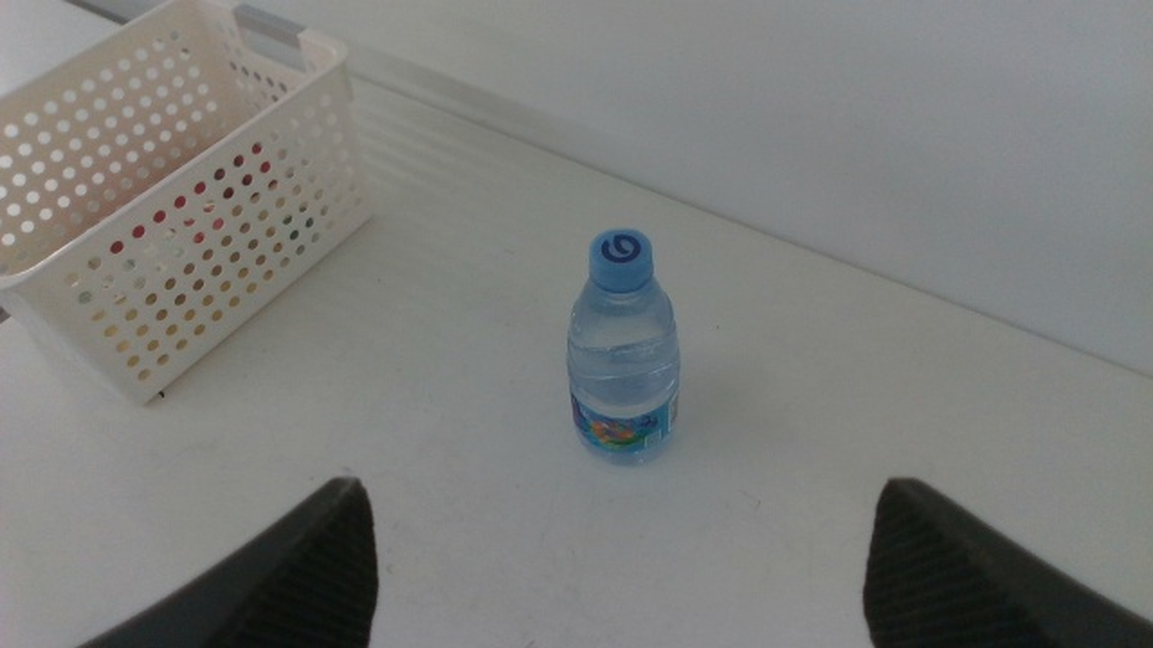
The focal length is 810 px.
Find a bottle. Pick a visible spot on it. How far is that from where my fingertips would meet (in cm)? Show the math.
Where the fingertips would meet: pixel (622, 539), depth ~ 11.9 cm
Bottle: pixel (626, 351), depth ~ 42.4 cm
Forward = object depth - fingertip depth = 42.4 - 11.9 = 30.5 cm
Right of the fingertips ~ 1.9 cm
Down from the fingertips ~ -1.6 cm
Total distance = sqrt(forward**2 + right**2 + down**2) = sqrt(30.5**2 + 1.9**2 + (-1.6)**2) = 30.6 cm
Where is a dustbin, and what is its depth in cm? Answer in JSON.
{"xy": [164, 200], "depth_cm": 48.9}
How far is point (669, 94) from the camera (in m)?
0.620
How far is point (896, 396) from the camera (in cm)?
55.0
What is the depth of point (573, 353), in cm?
44.0
